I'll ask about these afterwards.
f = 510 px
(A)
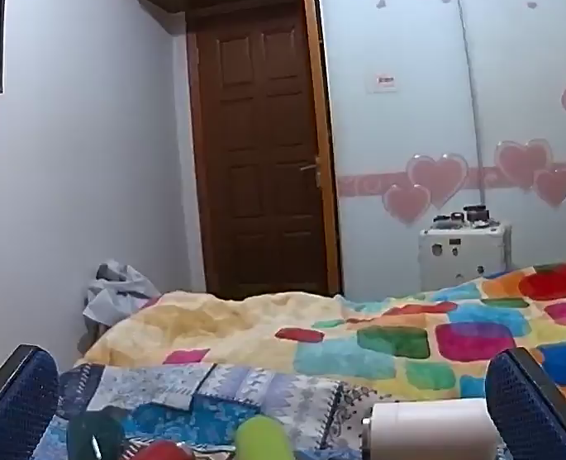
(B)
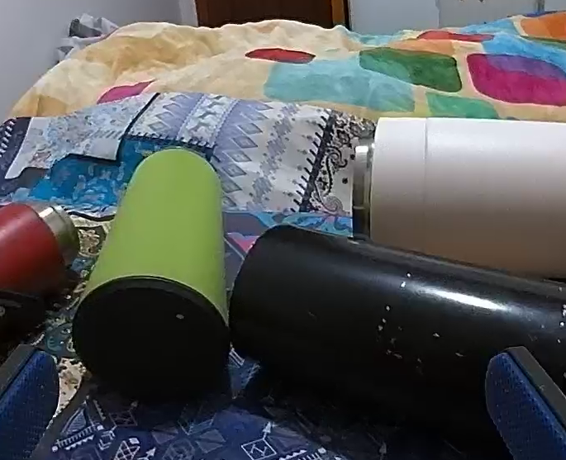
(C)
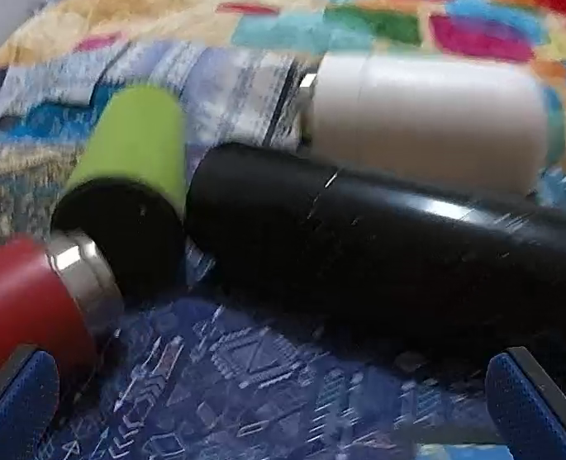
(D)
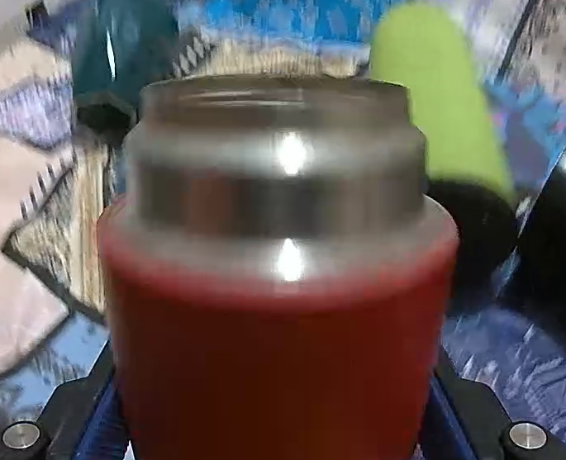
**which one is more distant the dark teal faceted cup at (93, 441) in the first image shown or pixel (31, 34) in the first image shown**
pixel (31, 34) in the first image shown

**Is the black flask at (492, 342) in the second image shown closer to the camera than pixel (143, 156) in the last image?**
no

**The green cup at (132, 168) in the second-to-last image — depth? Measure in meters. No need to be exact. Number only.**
0.2

